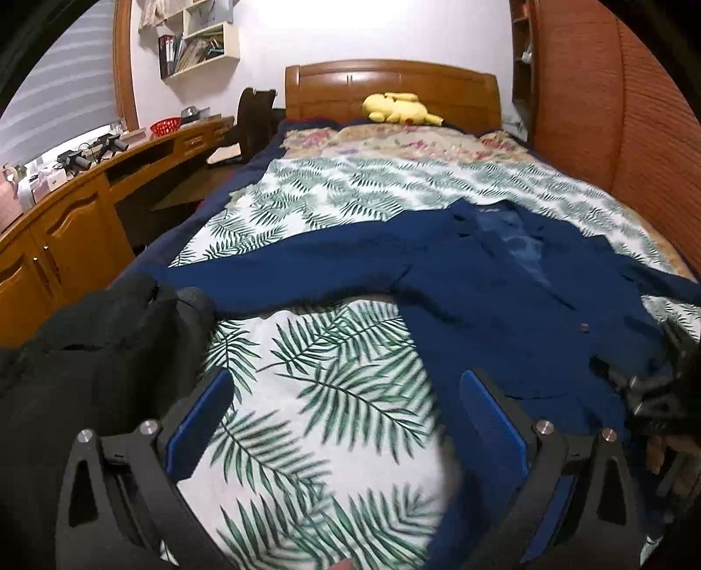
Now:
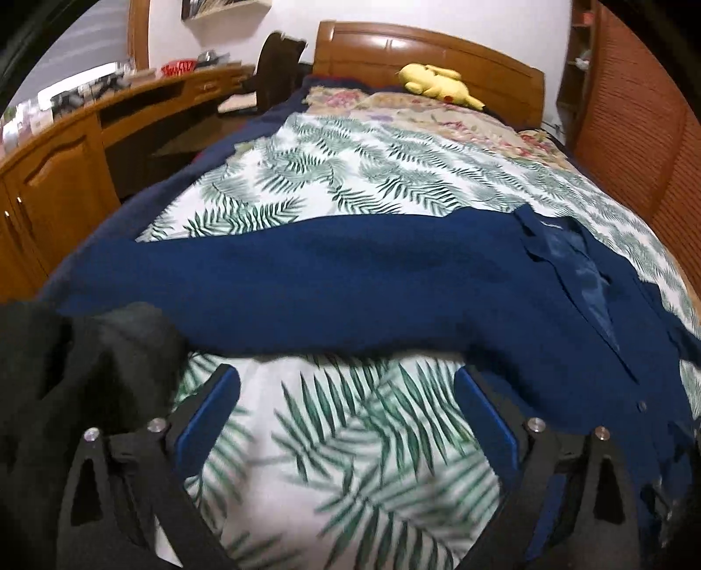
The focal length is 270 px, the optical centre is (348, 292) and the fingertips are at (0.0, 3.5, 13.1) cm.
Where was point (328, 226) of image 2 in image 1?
[301, 238]
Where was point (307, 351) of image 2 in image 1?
[291, 307]
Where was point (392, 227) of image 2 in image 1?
[343, 232]
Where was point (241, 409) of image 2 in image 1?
[252, 344]
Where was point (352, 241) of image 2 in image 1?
[315, 244]
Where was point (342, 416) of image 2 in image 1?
[313, 338]
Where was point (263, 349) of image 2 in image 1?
[264, 310]
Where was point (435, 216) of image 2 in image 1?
[379, 221]
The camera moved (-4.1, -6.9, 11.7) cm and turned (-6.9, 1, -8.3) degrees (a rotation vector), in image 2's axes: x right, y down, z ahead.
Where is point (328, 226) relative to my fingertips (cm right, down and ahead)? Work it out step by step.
Match in image 1: (301, 238)
Lens distortion: small
Corrected for the turn = (301, 238) rotated by (6.9, -1, 8.3) degrees = (305, 196)
Disparity in y = 196 − 226 = -30 px
Pixels from centre = 196 − 292 = -96 px
Depth = (focal length × move down − pixels from centre × move ahead) ÷ disparity = (270 × (-6.9) − (-96) × 11.7) ÷ (-30) = (-1863 − (-1123.2)) ÷ (-30) = -739.8 ÷ (-30) = 24.7 cm
Right of the camera = (x − centre x) × depth ÷ focal length = (328 − 348) × 24.7 ÷ 270 = -1.8 cm
Down from the camera = (y − centre y) × depth ÷ focal length = (226 − 292) × 24.7 ÷ 270 = -6.0 cm
From the fingertips = (right, down, depth) − fingertips = (-1.8, -6.0, 24.7) − (0.0, 3.5, 13.1) = (-1.8, -9.5, 11.6) cm
Would closing now pinch that exact spot? no
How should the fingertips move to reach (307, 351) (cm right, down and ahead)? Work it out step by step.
Match in image 1: (291, 307)
Lens distortion: small
Corrected for the turn = (291, 307) rotated by (6.9, -1, 8.3) degrees = (287, 266)
Disparity in y = 266 − 351 = -85 px
Pixels from centre = 266 − 292 = -26 px
Depth = (focal length × move down − pixels from centre × move ahead) ÷ disparity = (270 × (-6.9) − (-26) × 11.7) ÷ (-85) = (-1863 − (-304.2)) ÷ (-85) = -1558.8 ÷ (-85) = 18.3 cm
Right of the camera ≈ -2.8 cm
Down from the camera ≈ 4.2 cm
From the fingertips = (right, down, depth) − fingertips = (-2.8, 4.2, 18.3) − (0.0, 3.5, 13.1) = (-2.8, 0.7, 5.2) cm
Would closing now pinch that exact spot? no
